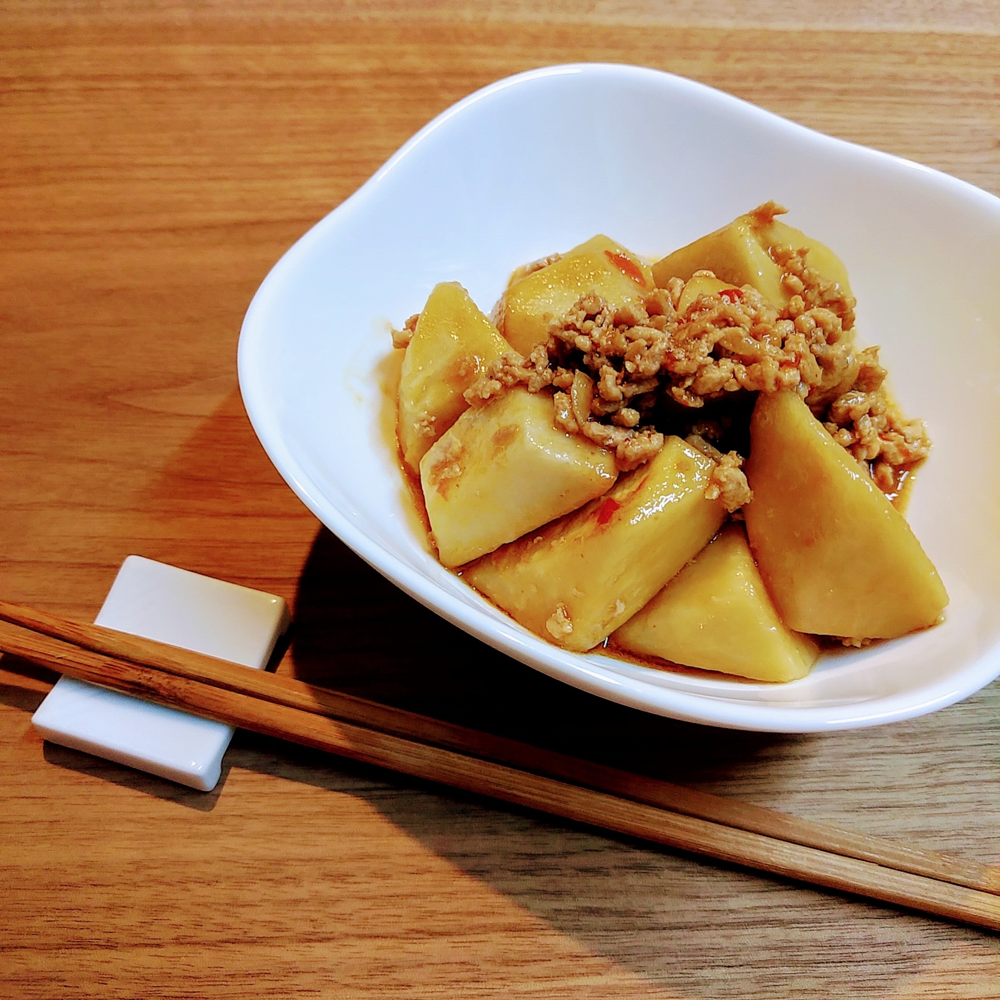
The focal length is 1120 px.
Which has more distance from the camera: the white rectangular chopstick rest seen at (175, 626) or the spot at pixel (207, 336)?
The spot at pixel (207, 336) lies farther out.
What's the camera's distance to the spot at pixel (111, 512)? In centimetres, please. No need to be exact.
The spot at pixel (111, 512) sits about 26cm away.
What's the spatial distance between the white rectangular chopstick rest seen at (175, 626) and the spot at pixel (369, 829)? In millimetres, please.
Estimated: 58mm.
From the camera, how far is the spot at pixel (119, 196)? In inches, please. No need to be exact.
It's roughly 12in from the lens.
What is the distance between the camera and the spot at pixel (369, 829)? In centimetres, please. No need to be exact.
Maybe 22cm.
